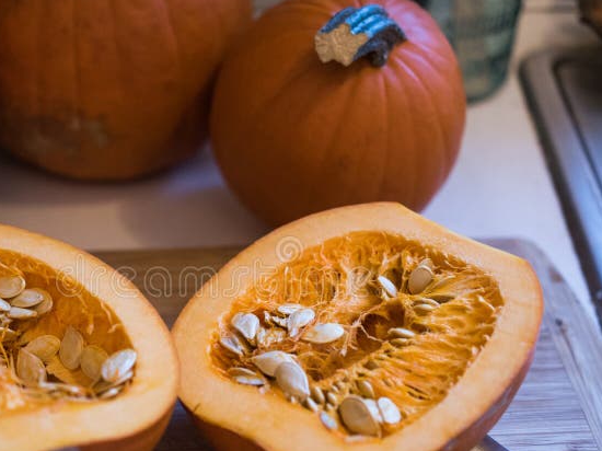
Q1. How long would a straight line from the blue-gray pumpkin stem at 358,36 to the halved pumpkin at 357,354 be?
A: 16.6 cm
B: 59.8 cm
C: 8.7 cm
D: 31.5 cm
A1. A

